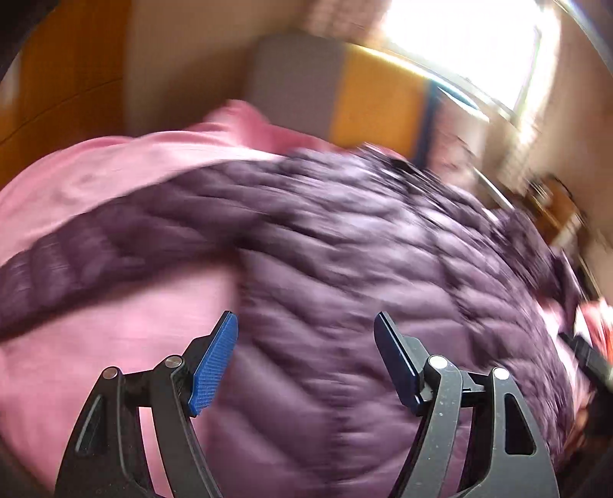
Where along the depth axis is the surface at (x=368, y=138), counting from the camera, in centimeters? Tell me briefly.
Answer:
The surface at (x=368, y=138) sits 91.9 centimeters from the camera.
I'd like the distance from the camera to the surface at (x=360, y=187). [centimeters] Use a full sentence.
Answer:
The z-distance from the camera to the surface at (x=360, y=187) is 31.8 centimeters.
distance the soft pink blanket at (x=114, y=333) and the surface at (x=235, y=305)
[centimeters] Use a full sentence. Don't guess: give NOT_FOUND if it isn't shown.
Answer:
The distance of the soft pink blanket at (x=114, y=333) from the surface at (x=235, y=305) is about 11.4 centimeters.
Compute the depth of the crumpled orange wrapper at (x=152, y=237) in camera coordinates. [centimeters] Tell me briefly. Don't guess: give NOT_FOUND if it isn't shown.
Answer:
NOT_FOUND
